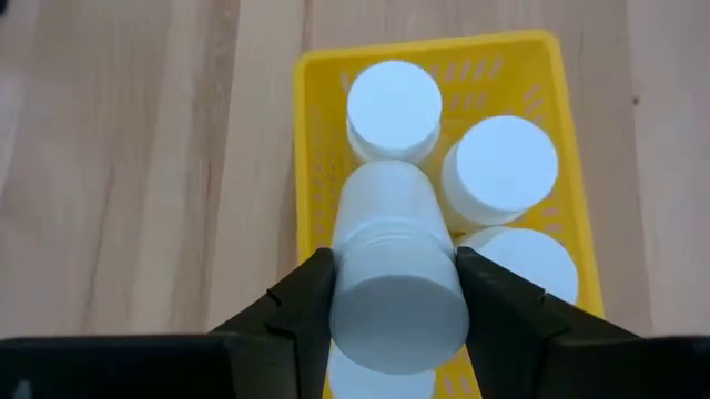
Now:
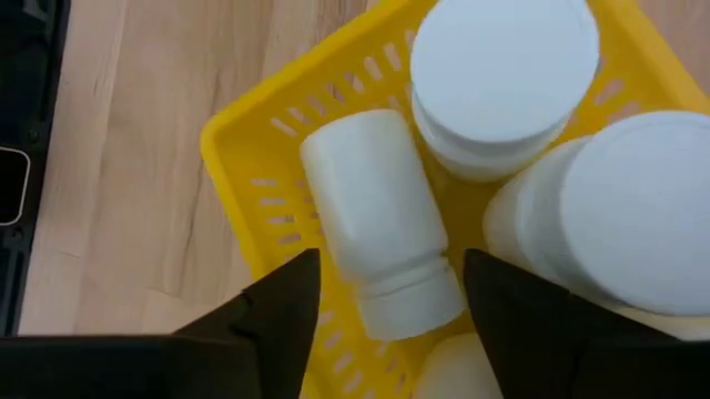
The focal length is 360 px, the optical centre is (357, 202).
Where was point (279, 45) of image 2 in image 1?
[167, 146]
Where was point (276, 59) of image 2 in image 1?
[165, 156]
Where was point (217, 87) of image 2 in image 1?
[117, 178]
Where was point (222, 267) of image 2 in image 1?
[126, 323]
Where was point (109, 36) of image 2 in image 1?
[9, 140]
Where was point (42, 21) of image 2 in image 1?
out of view
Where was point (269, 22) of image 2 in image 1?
[158, 129]
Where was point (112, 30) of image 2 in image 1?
[13, 135]
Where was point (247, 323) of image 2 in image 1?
on the gripper
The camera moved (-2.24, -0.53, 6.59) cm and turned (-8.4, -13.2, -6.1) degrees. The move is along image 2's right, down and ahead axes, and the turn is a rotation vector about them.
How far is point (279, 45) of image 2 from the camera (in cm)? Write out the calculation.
In image 1: (167, 146)
Lens distortion: small
With the camera's turn undone = (167, 146) rotated by (8.4, 13.2, 6.1) degrees = (267, 83)
Disparity in y = 83 − 45 = 38 px
Pixels from centre = 83 − 202 = -119 px
Depth = (focal length × move down − pixels from centre × move ahead) ÷ disparity = (360 × (-0.53) − (-119) × 6.59) ÷ 38 = (-190.8 − (-784.21)) ÷ 38 = 593.41 ÷ 38 = 15.6 cm
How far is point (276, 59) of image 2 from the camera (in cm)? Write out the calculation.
In image 1: (165, 156)
Lens distortion: small
With the camera's turn undone = (165, 156) rotated by (8.4, 13.2, 6.1) degrees = (265, 92)
Disparity in y = 92 − 59 = 33 px
Pixels from centre = 92 − 202 = -110 px
Depth = (focal length × move down − pixels from centre × move ahead) ÷ disparity = (360 × (-0.53) − (-110) × 6.59) ÷ 33 = (-190.8 − (-724.9)) ÷ 33 = 534.1 ÷ 33 = 16.2 cm
